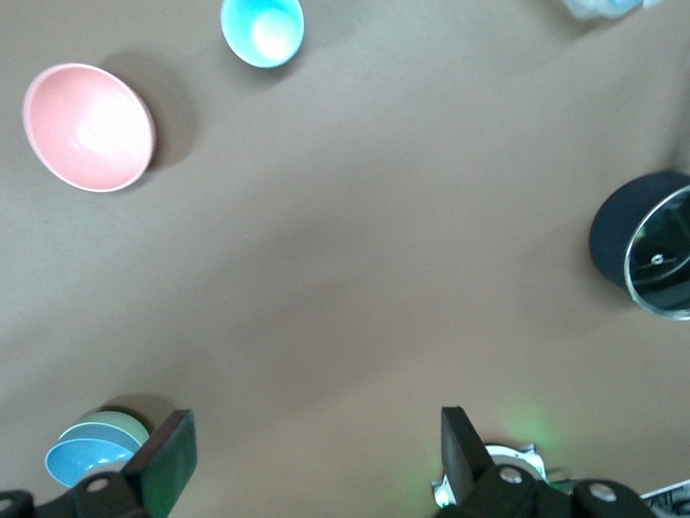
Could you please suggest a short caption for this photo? Gripper above bowls and containers
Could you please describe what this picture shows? A dark robotic gripper reaches in from the bottom edge over a plain greyish surface with a few colourful bowls and a dark cylindrical container with a shiny rim.
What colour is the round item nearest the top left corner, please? Light pink
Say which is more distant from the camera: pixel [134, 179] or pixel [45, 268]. pixel [45, 268]
